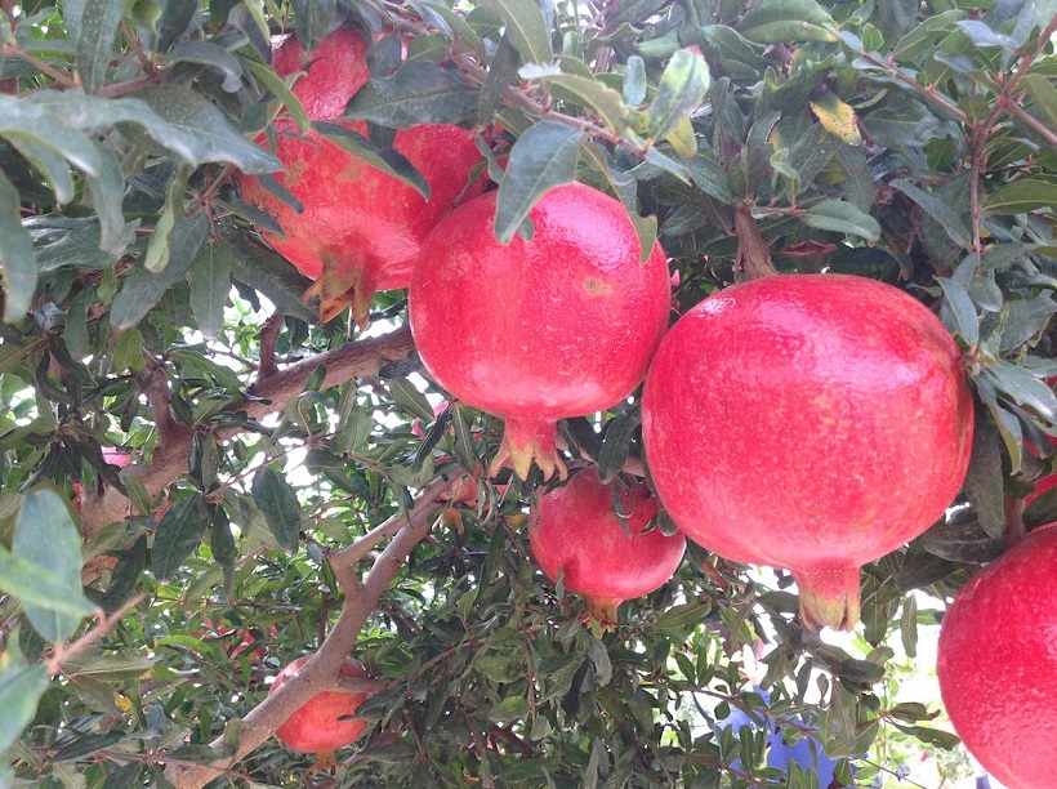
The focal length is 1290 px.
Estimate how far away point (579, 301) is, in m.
0.468
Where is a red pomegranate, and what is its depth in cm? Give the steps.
Location: (807, 427)
Edge pixels: (650, 370), (959, 484)
Size in pixels = sqrt((959 - 650)**2 + (484 - 370)**2) = 329 px
True size ~ 11.4 cm
Depth = focal length * true size / size in pixels = 1290 * 11.4 / 329 = 44.7 cm
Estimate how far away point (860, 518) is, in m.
0.438
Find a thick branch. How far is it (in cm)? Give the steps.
Location: (267, 391)
Edge pixels: (81, 509), (409, 329)
Size in pixels = sqrt((409 - 81)**2 + (509 - 329)**2) = 374 px
True size ~ 20.6 cm
Depth = focal length * true size / size in pixels = 1290 * 20.6 / 374 = 71.1 cm
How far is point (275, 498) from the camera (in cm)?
64.3
